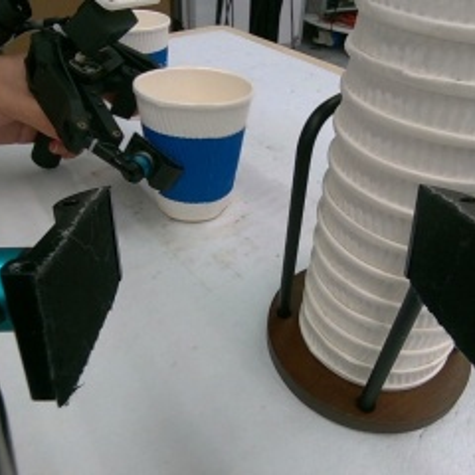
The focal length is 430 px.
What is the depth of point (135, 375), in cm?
22.0
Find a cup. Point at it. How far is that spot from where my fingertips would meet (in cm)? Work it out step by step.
Where the fingertips would meet: pixel (263, 262), depth ≈ 11.2 cm
Cup: pixel (198, 113), depth ≈ 26.0 cm
Forward = object depth - fingertip depth = 26.0 - 11.2 = 14.8 cm
Right of the fingertips ≈ -2.7 cm
Down from the fingertips ≈ -8.1 cm
Straight-line distance = √(forward² + right² + down²) = √(14.8² + (-2.7)² + (-8.1)²) = 17.1 cm
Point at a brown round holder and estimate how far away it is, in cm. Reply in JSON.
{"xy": [408, 410], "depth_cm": 19.6}
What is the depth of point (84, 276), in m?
0.088
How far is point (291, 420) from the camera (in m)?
0.203
